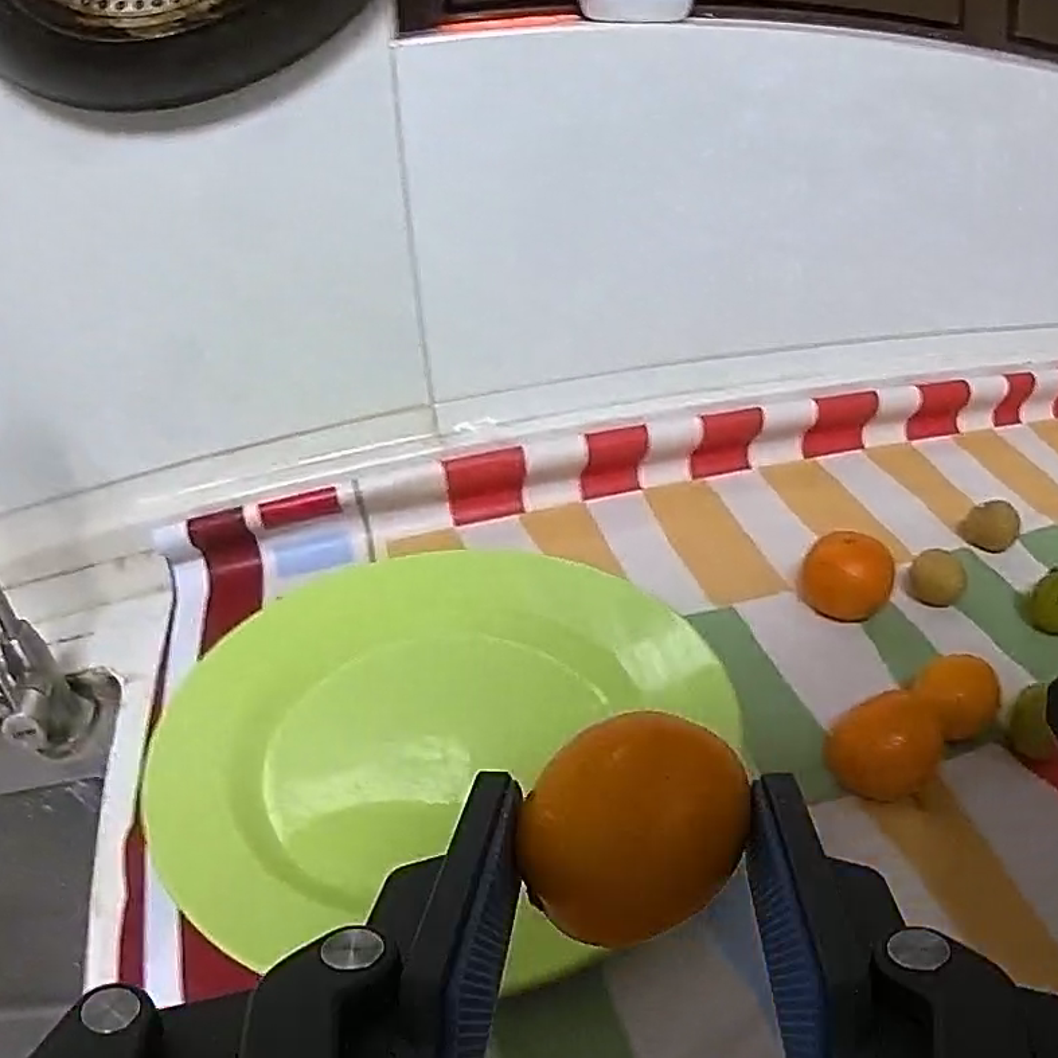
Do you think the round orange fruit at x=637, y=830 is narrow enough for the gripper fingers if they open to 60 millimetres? yes
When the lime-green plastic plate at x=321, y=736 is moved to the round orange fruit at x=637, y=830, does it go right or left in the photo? right
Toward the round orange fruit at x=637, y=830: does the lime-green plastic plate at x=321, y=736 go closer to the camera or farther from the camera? closer
